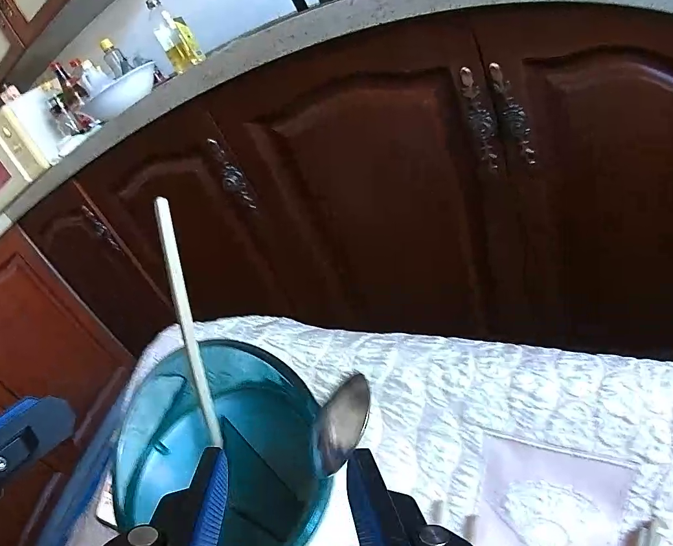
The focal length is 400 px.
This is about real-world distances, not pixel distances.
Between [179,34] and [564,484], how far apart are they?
1.07 m

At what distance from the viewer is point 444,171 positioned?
537 mm

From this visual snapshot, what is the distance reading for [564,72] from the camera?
15.27 inches

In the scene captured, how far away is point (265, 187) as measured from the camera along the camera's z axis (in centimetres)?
63.7

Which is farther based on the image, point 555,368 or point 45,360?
point 45,360

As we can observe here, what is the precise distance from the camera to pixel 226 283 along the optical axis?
2.692 ft

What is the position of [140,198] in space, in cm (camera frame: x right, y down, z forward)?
(-37.2, -16.2, 71.3)

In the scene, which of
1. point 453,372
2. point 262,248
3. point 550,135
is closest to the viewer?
point 453,372

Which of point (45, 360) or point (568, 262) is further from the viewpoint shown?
point (45, 360)

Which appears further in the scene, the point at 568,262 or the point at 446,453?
the point at 568,262

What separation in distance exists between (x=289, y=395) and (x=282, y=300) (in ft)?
2.07

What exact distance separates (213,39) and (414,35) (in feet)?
2.64

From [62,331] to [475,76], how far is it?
46.85 inches

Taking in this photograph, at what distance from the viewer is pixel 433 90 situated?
1.532ft

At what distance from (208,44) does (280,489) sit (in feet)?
3.86

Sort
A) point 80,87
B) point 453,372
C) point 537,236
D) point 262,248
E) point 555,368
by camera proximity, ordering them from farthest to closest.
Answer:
point 80,87 → point 262,248 → point 537,236 → point 453,372 → point 555,368

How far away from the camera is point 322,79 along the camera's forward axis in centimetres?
49.4

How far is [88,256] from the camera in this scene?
883mm

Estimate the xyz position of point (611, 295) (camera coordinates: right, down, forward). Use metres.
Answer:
(0.455, 0.009, 0.552)

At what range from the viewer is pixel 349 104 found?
51.1cm

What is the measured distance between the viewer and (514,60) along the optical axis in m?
0.40

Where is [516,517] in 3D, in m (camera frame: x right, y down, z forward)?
(0.111, 0.133, 0.184)

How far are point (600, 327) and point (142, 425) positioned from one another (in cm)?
70.6
